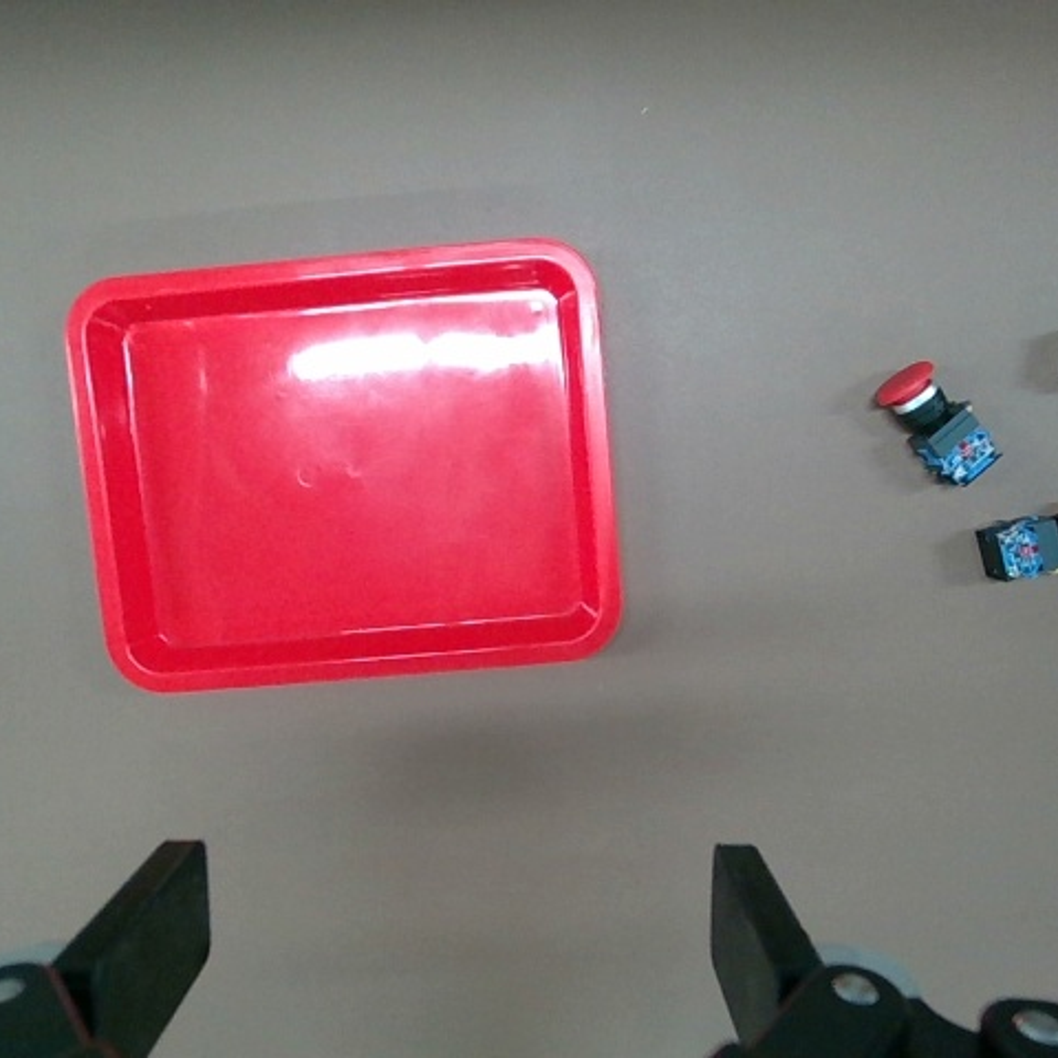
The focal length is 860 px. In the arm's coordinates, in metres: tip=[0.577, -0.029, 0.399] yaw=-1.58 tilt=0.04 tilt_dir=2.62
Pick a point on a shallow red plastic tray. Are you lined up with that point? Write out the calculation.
Shallow red plastic tray: pixel (344, 452)
Going straight down, the gripper lands at: (513, 556)
Error right in the image: about -0.110 m
Error up in the image: about 0.070 m
Image right, in the arm's axes = (cos(yaw), sin(yaw)) = (cos(-1.58), sin(-1.58)) = (-0.009, -1.000)
Image up, in the arm's axes = (-sin(yaw), cos(yaw)) = (1.000, -0.009)
Move = error right * image right + error up * image up = -0.110 * (-0.009, -1.000) + 0.070 * (1.000, -0.009) = (0.071, 0.109) m
Target = tip + move = (0.577, -0.029) + (0.071, 0.109) = (0.648, 0.080) m
Distance to move = sqrt(0.071^2 + 0.109^2) = 0.130 m
Lined up (within 0.02 m)? 0.130 >= 0.02, so no
